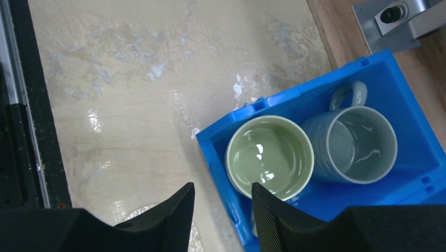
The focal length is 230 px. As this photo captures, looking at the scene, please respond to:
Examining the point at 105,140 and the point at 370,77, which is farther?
the point at 105,140

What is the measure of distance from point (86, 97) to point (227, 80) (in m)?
0.200

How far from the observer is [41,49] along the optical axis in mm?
315

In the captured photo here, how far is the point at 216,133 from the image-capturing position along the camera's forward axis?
24.7cm

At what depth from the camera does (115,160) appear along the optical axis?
306mm

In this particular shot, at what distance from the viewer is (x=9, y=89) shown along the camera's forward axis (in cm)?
29.8

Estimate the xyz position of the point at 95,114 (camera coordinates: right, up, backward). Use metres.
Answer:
(-0.181, 0.019, -0.311)

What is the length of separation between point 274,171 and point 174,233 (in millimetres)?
219

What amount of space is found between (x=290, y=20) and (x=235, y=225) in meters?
0.327

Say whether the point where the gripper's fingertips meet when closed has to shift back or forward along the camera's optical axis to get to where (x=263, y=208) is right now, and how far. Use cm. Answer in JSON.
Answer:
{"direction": "back", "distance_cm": 4.3}

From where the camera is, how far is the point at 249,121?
0.240 m

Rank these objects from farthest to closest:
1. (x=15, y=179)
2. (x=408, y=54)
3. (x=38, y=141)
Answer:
1. (x=408, y=54)
2. (x=38, y=141)
3. (x=15, y=179)

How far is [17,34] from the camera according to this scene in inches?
12.40

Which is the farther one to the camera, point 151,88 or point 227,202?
point 151,88

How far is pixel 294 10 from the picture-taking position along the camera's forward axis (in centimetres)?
37.8

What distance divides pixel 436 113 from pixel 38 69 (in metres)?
0.610

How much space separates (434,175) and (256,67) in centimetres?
25.3

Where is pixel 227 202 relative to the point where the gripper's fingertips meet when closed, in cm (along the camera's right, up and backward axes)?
(0.3, -4.9, -11.9)

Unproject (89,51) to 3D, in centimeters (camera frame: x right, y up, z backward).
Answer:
(-19.7, 11.1, -32.3)

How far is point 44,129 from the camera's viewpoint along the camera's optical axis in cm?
30.3

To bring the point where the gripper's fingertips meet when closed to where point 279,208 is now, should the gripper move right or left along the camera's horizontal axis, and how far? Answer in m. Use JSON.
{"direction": "right", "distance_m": 0.024}

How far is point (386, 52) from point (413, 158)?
125mm

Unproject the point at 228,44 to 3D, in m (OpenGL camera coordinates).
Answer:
(0.001, 0.130, -0.353)

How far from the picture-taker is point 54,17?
0.324m

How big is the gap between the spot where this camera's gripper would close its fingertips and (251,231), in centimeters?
14.4

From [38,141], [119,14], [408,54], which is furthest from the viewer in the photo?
[408,54]

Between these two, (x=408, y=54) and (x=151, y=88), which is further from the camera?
(x=408, y=54)
